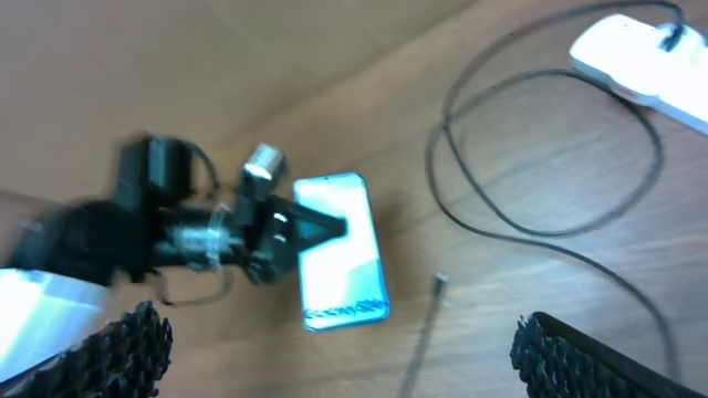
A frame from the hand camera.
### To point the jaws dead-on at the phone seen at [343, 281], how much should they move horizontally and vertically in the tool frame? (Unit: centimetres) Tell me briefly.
You'd move 0.8 centimetres left and 13.7 centimetres down.

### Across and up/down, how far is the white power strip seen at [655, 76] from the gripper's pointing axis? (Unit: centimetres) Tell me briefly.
The gripper should go 28.3 centimetres right and 3.6 centimetres up.

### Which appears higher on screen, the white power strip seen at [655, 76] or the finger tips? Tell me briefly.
The white power strip seen at [655, 76] is higher in the photo.

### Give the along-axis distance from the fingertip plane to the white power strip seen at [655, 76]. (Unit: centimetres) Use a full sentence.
The white power strip seen at [655, 76] lies ahead of the gripper tips, along the gripper axis, by 28.0 centimetres.

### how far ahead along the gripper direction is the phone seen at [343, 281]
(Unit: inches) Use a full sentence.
The remaining forward travel before the fingers are even with the phone seen at [343, 281] is 7.8 inches.

